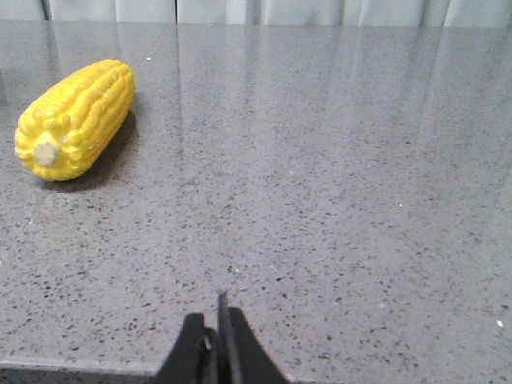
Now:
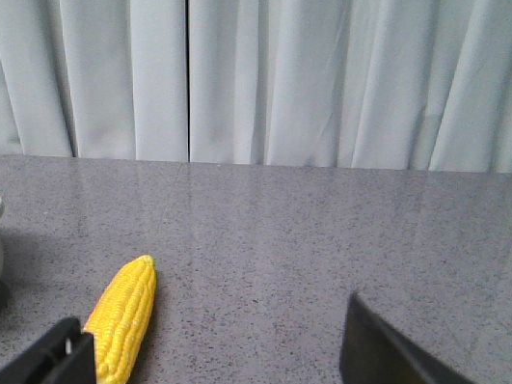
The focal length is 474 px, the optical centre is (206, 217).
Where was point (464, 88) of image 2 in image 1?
out of view
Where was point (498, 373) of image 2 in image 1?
out of view
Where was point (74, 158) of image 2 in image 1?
[47, 21]
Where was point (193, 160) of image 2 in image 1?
[181, 21]
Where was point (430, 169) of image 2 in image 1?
[445, 25]
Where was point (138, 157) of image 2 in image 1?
[119, 19]
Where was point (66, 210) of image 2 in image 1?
[34, 53]
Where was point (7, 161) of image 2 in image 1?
out of view
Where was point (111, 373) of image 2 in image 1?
[74, 128]
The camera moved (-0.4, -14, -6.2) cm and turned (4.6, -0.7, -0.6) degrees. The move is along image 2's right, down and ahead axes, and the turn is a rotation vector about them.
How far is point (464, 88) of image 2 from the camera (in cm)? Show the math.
Same point in image 1: out of view, so can't triangulate
Depth by eye ≈ 68.6 cm
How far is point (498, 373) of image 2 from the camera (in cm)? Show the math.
Same point in image 1: out of view, so can't triangulate
Depth by eye ≈ 39.2 cm
